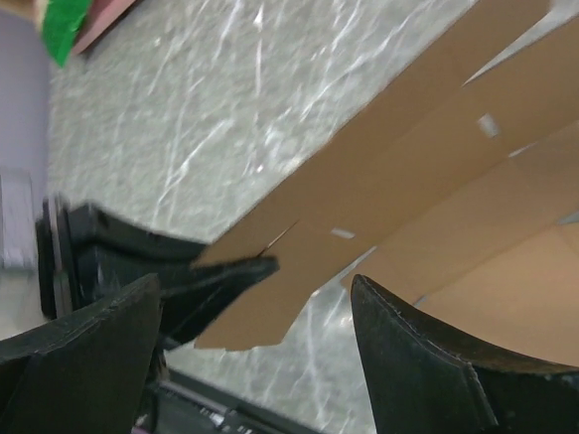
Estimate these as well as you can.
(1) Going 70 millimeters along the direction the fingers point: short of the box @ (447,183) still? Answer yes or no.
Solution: Yes
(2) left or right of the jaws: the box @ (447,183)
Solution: right
